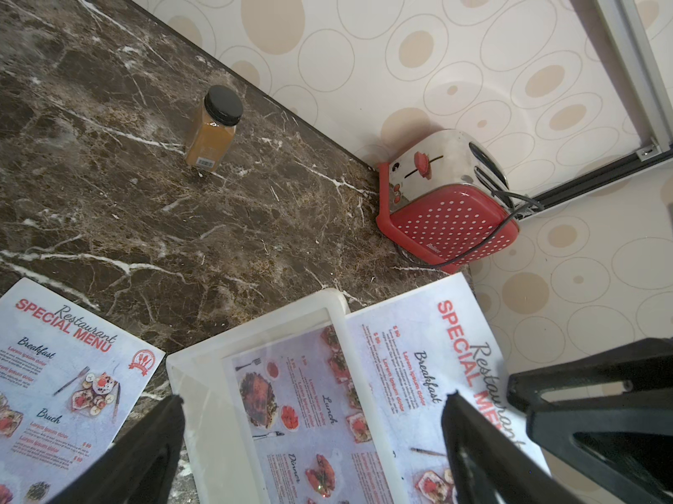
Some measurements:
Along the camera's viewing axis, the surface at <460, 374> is 16.6 cm out.
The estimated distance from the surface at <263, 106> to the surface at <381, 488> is 53.8 cm.
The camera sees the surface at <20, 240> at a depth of 23.5 cm.
